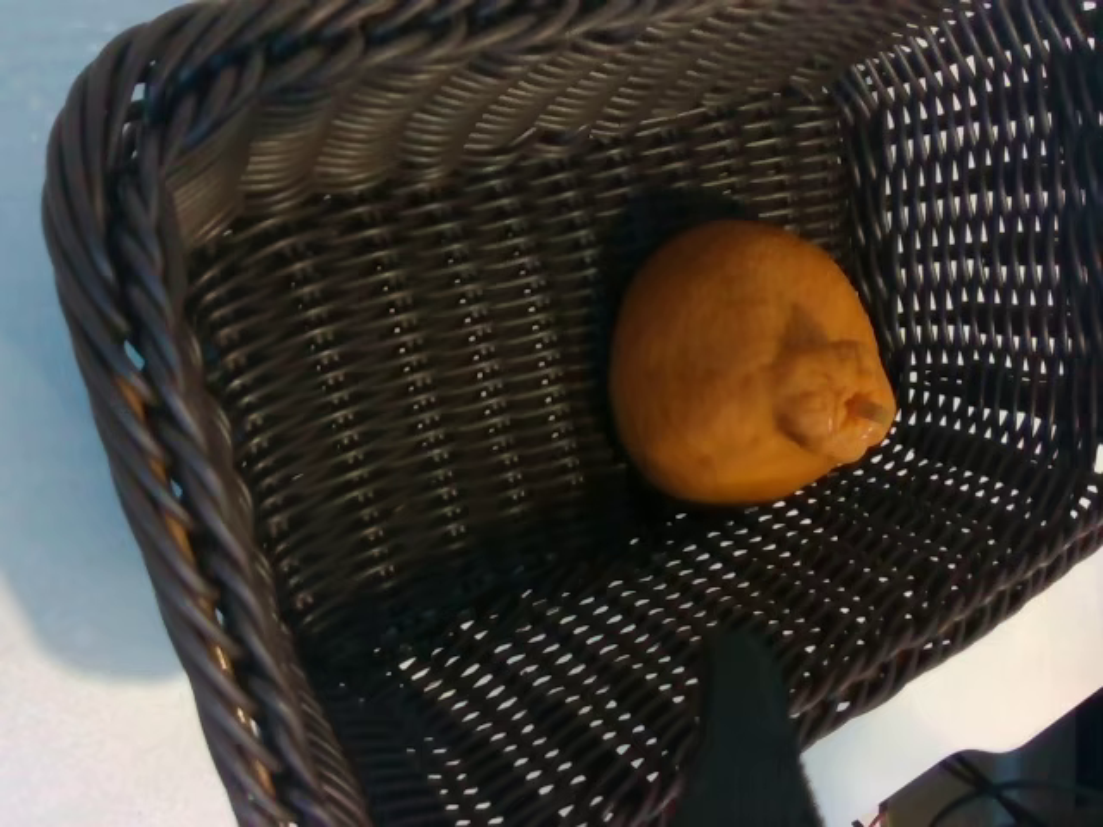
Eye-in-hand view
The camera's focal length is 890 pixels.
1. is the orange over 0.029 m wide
Yep.
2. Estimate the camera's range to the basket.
0.163 m.
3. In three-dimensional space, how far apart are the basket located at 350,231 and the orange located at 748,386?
0.079 m.
